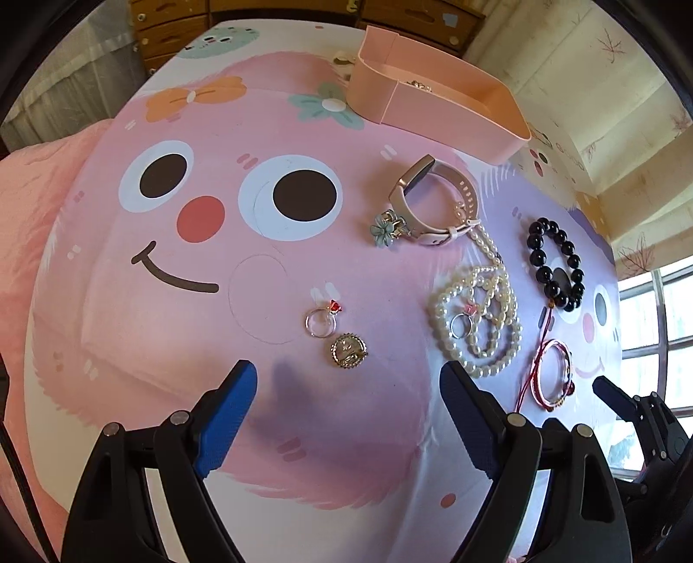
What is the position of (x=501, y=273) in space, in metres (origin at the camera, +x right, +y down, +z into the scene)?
(0.117, -0.015, 0.174)

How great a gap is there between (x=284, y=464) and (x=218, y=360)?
0.229ft

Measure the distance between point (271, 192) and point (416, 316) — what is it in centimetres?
12.1

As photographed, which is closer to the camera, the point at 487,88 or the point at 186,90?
the point at 186,90

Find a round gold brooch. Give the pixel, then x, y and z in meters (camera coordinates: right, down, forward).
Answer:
(347, 350), at (0.001, 0.031, 0.146)

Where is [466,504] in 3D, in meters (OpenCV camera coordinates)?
(0.090, 0.156, 0.136)

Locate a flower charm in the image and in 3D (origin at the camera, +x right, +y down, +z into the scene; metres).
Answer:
(385, 229), at (0.024, -0.039, 0.157)

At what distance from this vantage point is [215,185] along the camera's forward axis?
0.154 metres

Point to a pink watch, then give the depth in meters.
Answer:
(433,201), 0.182 meters

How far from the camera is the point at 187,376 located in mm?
127

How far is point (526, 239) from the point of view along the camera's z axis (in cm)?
19.4

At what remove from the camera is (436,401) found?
14.9cm

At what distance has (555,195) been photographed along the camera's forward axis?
22.9 centimetres

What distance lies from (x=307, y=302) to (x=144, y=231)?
123mm

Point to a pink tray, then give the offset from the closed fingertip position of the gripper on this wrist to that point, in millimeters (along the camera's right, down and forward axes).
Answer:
[438,108], offset (74, -182, 34)

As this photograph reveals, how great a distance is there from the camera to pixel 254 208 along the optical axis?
156 millimetres

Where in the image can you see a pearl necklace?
[481,320]

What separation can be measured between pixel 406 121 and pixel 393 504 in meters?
0.286

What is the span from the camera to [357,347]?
0.148m

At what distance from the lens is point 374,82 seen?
0.155m

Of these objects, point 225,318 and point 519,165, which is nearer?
point 225,318

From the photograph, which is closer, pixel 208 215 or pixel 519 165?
pixel 208 215

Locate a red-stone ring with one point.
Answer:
(322,318)
